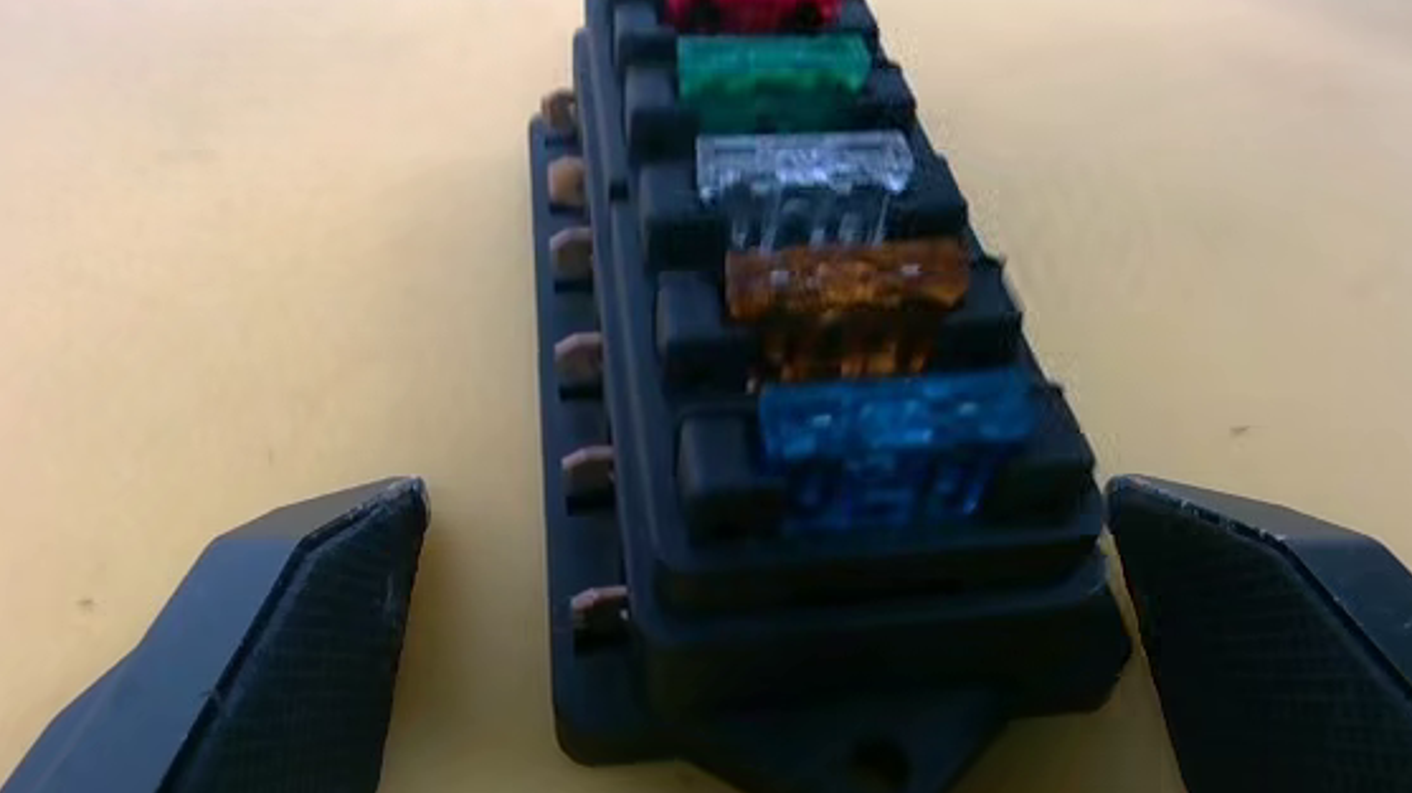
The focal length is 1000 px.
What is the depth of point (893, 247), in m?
0.091
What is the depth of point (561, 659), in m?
0.087
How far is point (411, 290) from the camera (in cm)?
13.0
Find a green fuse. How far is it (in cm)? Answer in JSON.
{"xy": [751, 84], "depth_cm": 11.1}
